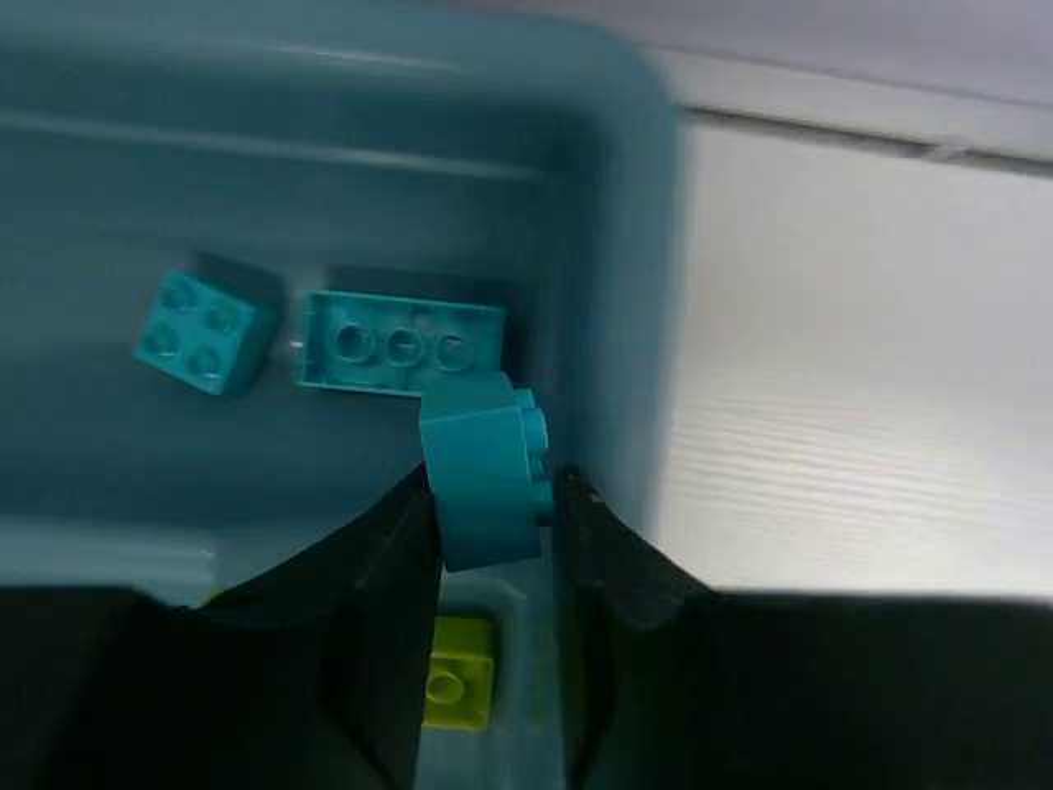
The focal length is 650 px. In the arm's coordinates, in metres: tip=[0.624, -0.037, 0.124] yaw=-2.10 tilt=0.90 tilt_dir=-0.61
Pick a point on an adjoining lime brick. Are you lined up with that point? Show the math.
Adjoining lime brick: at (458, 690)
Where the gripper would land, going straight down: (496, 477)
Gap right in the picture ~ -0.008 m
Gap up in the picture ~ -0.075 m
Picture right, in the arm's axes = (cos(yaw), sin(yaw)) = (cos(-2.10), sin(-2.10)) = (-0.505, -0.863)
Picture up, in the arm's axes = (-sin(yaw), cos(yaw)) = (0.863, -0.505)
Move = gap right * picture right + gap up * picture up = -0.008 * (-0.505, -0.863) + (-0.075) * (0.863, -0.505) = (-0.061, 0.045) m
Goal = tip + move = (0.624, -0.037) + (-0.061, 0.045) = (0.563, 0.008) m
Length of the move = sqrt((-0.061)**2 + 0.045**2) = 0.076 m
Lined up (within 0.02 m)? 0.076 >= 0.02, so no
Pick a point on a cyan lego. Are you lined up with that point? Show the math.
Cyan lego: at (206, 336)
Where the gripper would land, going straight down: (496, 477)
Gap right in the picture ~ -0.088 m
Gap up in the picture ~ 0.038 m
Picture right, in the arm's axes = (cos(yaw), sin(yaw)) = (cos(-2.10), sin(-2.10)) = (-0.505, -0.863)
Picture up, in the arm's axes = (-sin(yaw), cos(yaw)) = (0.863, -0.505)
Move = gap right * picture right + gap up * picture up = -0.088 * (-0.505, -0.863) + 0.038 * (0.863, -0.505) = (0.077, 0.057) m
Goal = tip + move = (0.624, -0.037) + (0.077, 0.057) = (0.701, 0.020) m
Length of the move = sqrt(0.077**2 + 0.057**2) = 0.096 m
Lined up (within 0.02 m)? 0.096 >= 0.02, so no
